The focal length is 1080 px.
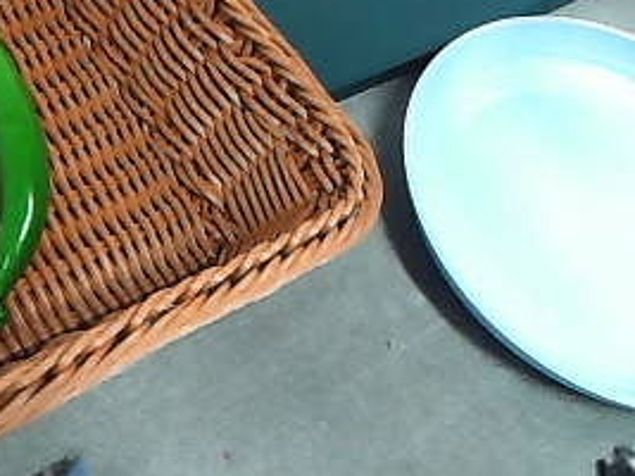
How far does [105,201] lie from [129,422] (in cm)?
8.2

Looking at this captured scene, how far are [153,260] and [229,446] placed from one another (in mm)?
71

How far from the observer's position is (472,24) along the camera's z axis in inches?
20.01

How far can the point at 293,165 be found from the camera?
38.0 cm

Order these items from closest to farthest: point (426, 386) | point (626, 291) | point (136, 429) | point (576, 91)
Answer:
point (136, 429)
point (426, 386)
point (626, 291)
point (576, 91)

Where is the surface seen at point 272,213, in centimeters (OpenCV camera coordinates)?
(-1.6, -0.9, 38.5)

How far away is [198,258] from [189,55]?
75 mm

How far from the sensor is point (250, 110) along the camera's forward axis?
0.389 m

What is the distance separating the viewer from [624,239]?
46.5 centimetres

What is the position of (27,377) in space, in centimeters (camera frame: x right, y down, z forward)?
(-7.8, 3.7, 29.2)

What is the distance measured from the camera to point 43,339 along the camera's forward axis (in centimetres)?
35.3

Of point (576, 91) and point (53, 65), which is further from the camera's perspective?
point (576, 91)

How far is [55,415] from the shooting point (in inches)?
13.84

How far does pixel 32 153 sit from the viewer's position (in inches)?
14.40

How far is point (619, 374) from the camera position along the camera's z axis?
42.3 centimetres

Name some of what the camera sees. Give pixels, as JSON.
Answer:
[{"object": "basket", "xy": [262, 234]}]

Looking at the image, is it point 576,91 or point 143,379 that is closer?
point 143,379

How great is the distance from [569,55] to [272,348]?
0.699ft
